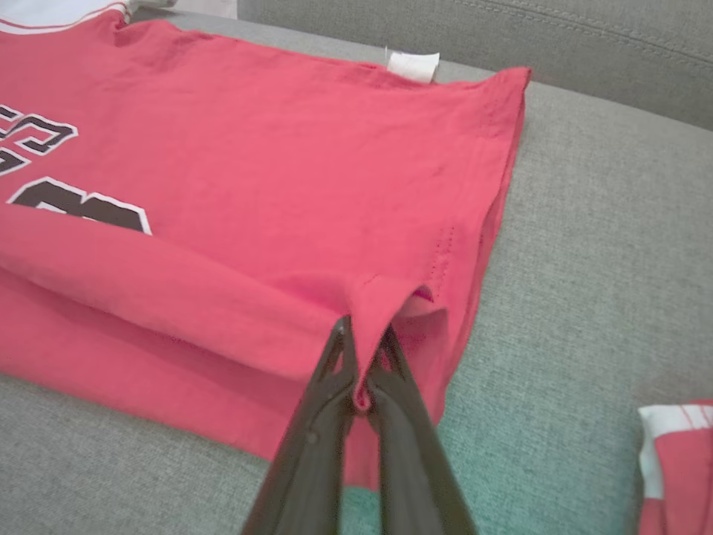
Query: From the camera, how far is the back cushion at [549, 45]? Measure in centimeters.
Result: 30.2 centimeters
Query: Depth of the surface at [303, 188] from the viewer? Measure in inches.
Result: 6.9 inches
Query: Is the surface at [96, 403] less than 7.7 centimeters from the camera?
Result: no
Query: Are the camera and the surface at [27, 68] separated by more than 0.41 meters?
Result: no
